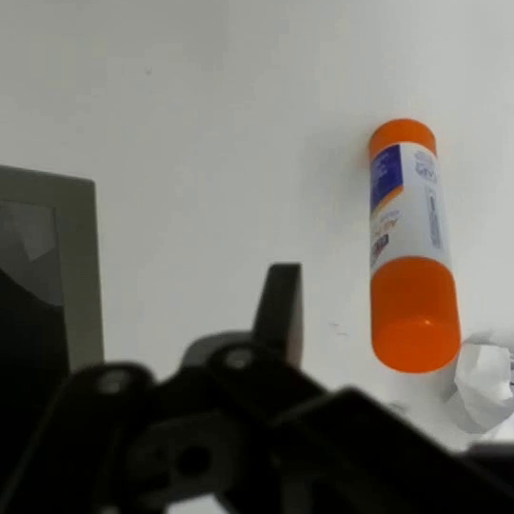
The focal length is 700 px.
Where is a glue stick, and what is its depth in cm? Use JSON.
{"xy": [415, 320], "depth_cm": 20.0}
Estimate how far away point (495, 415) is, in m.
0.33
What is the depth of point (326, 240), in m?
0.32
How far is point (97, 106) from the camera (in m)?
0.27
